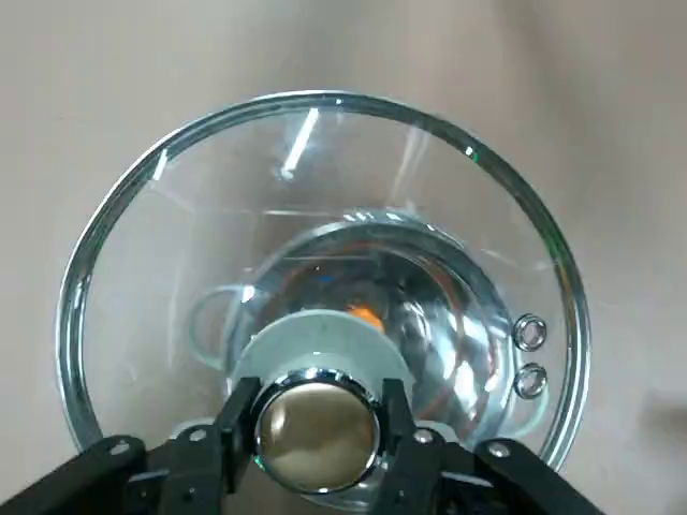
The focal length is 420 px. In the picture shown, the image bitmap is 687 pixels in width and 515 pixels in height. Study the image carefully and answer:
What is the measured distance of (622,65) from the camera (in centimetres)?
45.6

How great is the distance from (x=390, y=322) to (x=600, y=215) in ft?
1.140

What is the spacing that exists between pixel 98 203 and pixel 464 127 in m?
0.399

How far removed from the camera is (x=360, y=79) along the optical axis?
444mm

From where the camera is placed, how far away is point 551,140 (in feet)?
1.501

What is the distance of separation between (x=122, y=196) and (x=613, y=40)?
1.718 ft

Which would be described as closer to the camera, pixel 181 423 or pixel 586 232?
pixel 181 423

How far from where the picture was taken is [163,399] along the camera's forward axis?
0.393m

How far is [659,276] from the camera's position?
472 mm

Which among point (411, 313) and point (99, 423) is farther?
point (411, 313)

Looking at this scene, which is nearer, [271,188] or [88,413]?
[88,413]

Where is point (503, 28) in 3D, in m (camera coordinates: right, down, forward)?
(0.172, -0.255, 0.447)

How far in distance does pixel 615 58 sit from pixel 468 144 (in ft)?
1.267

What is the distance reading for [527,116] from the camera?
454 mm

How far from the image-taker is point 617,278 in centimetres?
47.0

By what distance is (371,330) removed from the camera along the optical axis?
0.162m

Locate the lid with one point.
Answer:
[321, 204]

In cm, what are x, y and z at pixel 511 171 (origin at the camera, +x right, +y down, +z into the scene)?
(8.1, -4.5, 20.3)
